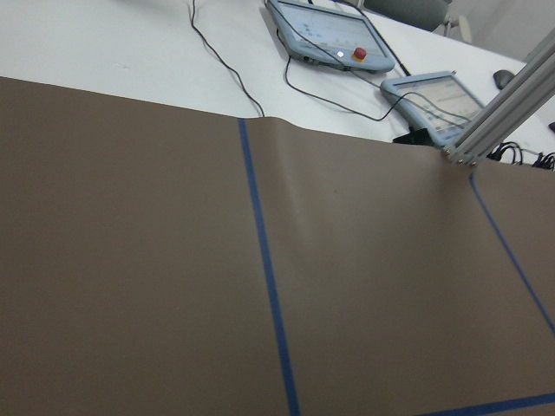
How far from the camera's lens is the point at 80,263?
0.36 m

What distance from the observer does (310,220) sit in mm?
495

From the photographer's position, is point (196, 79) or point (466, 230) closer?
point (466, 230)

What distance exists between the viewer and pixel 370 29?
3.501 feet

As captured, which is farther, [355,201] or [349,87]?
[349,87]

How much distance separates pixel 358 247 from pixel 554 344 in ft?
0.96

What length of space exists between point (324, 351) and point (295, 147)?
0.913 ft

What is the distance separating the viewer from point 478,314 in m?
0.51

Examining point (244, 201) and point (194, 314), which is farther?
point (244, 201)

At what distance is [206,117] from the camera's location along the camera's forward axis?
532mm

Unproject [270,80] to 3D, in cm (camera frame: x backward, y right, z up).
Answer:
(-82.0, -1.6, 26.5)

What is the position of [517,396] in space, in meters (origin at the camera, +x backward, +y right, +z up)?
(-0.455, 0.271, -0.212)

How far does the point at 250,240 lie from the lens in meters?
0.45

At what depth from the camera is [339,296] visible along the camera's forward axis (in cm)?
44.5

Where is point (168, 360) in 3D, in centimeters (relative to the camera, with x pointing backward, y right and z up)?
(-34.4, -9.3, -12.8)

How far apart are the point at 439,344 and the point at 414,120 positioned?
0.57 m

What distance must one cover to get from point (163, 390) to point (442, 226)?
1.422 feet

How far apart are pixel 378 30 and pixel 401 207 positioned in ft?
2.60

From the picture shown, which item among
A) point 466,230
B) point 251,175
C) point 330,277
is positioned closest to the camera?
point 330,277

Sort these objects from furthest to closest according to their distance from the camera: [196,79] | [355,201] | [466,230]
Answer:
[196,79] → [466,230] → [355,201]

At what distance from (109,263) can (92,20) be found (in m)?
0.56

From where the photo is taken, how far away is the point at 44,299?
1.101 ft

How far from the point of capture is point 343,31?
1.01m
